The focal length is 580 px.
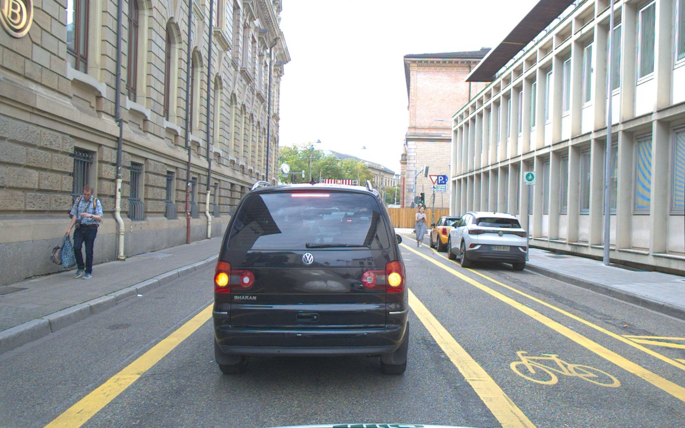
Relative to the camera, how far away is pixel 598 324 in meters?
8.53

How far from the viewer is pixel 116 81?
14.9 meters

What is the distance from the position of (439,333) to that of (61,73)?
368 inches

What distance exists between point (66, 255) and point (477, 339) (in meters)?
8.14

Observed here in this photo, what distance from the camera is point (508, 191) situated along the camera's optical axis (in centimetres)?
2932

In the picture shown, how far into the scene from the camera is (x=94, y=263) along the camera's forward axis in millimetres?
11396

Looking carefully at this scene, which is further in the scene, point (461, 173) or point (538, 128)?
point (461, 173)

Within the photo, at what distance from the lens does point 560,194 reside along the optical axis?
23.3m

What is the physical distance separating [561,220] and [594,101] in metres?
5.37

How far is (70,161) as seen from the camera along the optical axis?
1216 cm

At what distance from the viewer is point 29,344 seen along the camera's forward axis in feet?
22.2

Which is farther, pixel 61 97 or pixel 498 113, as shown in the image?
pixel 498 113

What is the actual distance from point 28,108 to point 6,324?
4.85m

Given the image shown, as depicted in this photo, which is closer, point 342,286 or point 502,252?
point 342,286

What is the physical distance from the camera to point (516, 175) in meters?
29.2

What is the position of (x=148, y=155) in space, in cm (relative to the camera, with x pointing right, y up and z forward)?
(-604, 159, 1740)

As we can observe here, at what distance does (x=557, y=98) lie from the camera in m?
23.4

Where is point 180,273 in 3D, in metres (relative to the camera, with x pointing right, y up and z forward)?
(-3.93, -1.41, 13.51)

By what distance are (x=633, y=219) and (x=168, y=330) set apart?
1490 centimetres

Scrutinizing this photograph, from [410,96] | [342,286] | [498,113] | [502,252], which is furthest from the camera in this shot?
[410,96]

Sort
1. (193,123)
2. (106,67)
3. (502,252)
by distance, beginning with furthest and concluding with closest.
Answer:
(193,123), (502,252), (106,67)

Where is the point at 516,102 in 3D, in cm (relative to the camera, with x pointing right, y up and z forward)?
(855, 521, 2924)

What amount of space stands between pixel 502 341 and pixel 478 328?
64 cm
